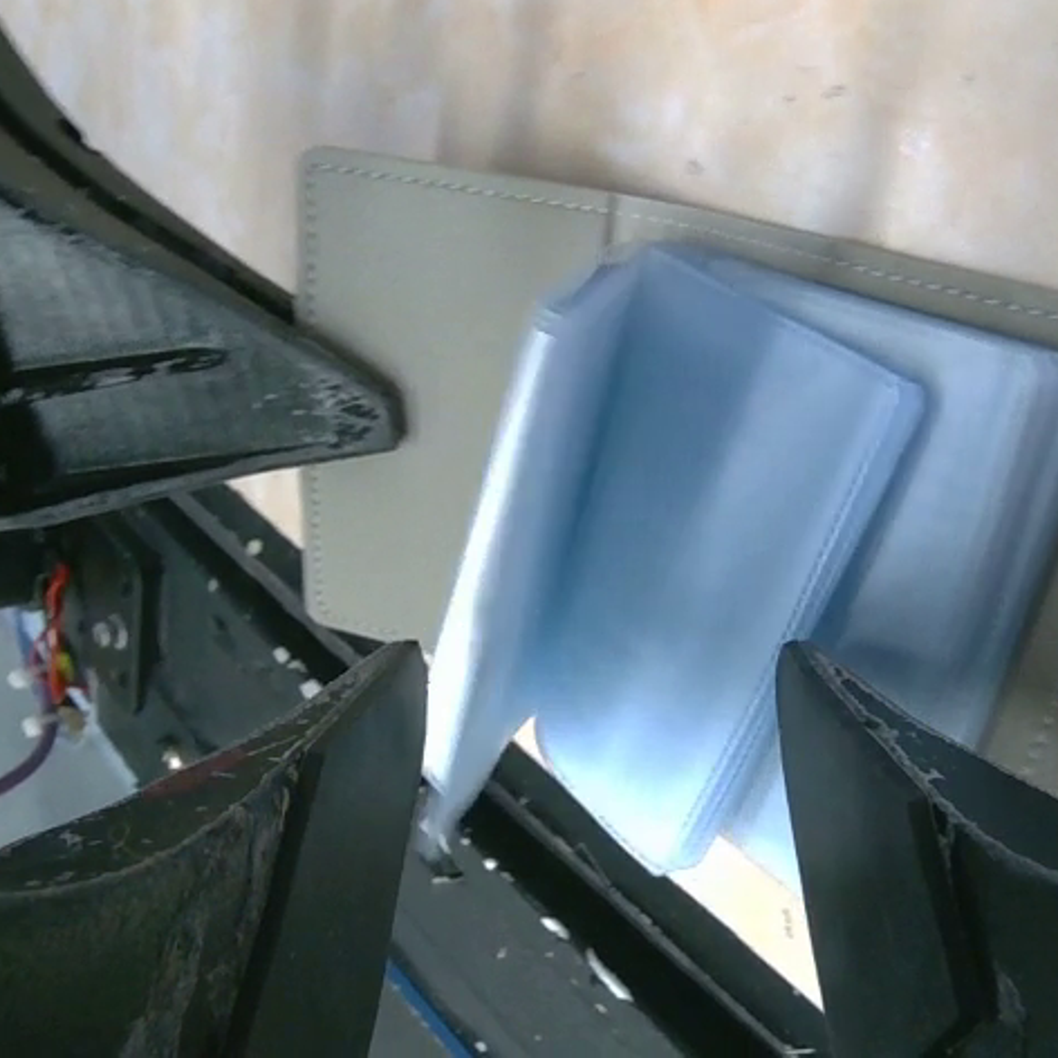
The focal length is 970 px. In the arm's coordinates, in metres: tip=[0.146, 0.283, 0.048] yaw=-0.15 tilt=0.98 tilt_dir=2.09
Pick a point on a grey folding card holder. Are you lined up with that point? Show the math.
Grey folding card holder: pixel (438, 245)
Spot straight below the gripper: (683, 634)
Error right in the picture ≈ -0.055 m
Error up in the picture ≈ 0.068 m
Picture right, in the arm's axes = (cos(yaw), sin(yaw)) = (cos(-0.15), sin(-0.15)) = (0.989, -0.149)
Picture up, in the arm's axes = (-sin(yaw), cos(yaw)) = (0.149, 0.989)
Move = error right * picture right + error up * picture up = -0.055 * (0.989, -0.149) + 0.068 * (0.149, 0.989) = (-0.044, 0.075) m
New position = tip + move = (0.146, 0.283) + (-0.044, 0.075) = (0.102, 0.358) m
Length of the move = sqrt((-0.044)^2 + 0.075^2) = 0.087 m
Lined up (within 0.02 m)? 0.087 >= 0.02, so no
